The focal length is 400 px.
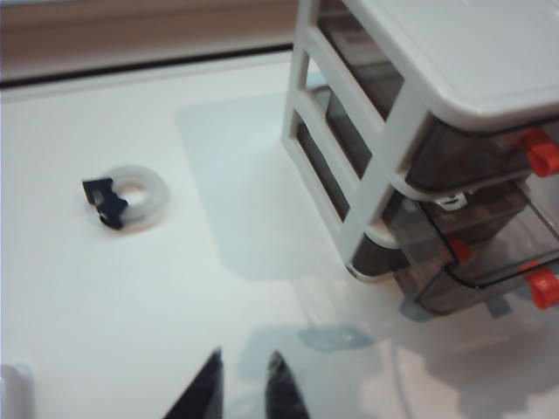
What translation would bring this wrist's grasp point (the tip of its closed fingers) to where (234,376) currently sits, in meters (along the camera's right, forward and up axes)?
(-0.023, 0.148, -0.064)

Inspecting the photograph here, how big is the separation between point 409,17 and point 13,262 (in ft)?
0.95

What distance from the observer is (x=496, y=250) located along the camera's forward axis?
0.32 m

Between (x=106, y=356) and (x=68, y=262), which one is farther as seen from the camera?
(x=68, y=262)

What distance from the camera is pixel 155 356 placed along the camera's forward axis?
245 mm

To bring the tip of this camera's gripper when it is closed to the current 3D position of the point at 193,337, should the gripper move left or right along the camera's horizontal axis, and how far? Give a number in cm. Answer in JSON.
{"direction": "left", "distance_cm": 5.0}

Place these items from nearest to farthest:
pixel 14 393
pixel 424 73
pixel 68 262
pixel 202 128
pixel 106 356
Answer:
pixel 424 73
pixel 14 393
pixel 106 356
pixel 68 262
pixel 202 128

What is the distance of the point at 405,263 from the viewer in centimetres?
28.9

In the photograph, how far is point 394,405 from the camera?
0.24m

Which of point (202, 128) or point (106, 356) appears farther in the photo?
point (202, 128)

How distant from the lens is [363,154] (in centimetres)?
25.4

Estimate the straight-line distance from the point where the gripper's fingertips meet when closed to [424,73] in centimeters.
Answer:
14.4

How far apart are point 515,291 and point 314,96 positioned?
212 millimetres

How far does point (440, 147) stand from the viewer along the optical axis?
18.1 cm

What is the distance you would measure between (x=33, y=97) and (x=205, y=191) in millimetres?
188

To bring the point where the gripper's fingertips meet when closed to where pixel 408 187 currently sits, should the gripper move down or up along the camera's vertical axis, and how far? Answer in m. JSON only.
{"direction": "up", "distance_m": 0.050}

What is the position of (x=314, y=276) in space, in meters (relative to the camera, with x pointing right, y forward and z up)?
(0.020, 0.290, -0.048)

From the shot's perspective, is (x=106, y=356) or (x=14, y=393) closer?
(x=14, y=393)

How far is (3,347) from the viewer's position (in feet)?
0.78

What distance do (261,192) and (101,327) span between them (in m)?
0.15

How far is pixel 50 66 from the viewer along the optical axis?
38.4cm

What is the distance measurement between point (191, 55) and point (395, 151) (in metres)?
0.31

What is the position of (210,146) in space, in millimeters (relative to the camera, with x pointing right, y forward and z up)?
(-68, 352, 57)

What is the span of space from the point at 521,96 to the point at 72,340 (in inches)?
10.93

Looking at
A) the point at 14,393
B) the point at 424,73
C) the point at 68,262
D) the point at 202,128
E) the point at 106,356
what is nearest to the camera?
the point at 424,73

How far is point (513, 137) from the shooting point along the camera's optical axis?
0.635 feet

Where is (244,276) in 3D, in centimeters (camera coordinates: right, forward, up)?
(-3.0, 28.3, -4.7)
